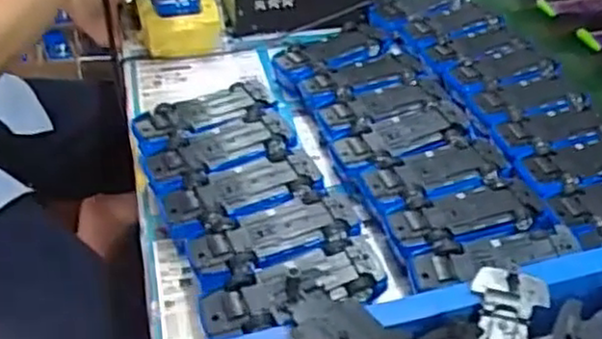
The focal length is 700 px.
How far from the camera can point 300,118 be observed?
720mm

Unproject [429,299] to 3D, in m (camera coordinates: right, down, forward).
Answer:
(0.075, 0.076, 0.409)

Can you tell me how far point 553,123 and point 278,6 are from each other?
0.36 m

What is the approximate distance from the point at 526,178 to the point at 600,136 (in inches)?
4.31

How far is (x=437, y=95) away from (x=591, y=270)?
295 mm

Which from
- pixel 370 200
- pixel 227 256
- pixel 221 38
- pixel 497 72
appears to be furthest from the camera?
pixel 221 38

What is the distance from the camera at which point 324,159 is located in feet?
2.23

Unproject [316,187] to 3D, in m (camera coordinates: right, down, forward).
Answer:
(0.014, 0.015, 0.593)

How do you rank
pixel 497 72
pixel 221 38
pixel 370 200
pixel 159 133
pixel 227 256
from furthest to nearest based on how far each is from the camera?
pixel 221 38 → pixel 497 72 → pixel 159 133 → pixel 370 200 → pixel 227 256

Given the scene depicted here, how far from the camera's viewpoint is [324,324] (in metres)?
0.39

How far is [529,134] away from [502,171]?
6.5 cm

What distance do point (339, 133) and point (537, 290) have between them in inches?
11.60

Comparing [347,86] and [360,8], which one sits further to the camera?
[360,8]

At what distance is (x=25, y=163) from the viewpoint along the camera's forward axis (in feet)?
3.61

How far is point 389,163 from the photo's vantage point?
2.005ft

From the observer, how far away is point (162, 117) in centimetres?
66.4

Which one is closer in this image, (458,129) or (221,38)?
(458,129)

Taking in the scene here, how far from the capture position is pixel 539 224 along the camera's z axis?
54.4 cm

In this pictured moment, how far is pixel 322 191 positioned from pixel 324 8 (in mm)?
330

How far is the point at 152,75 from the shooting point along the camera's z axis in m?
0.79

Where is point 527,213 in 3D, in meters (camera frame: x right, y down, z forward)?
(0.183, 0.036, 0.554)

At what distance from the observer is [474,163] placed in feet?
1.99

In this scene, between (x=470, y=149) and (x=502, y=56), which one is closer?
(x=470, y=149)
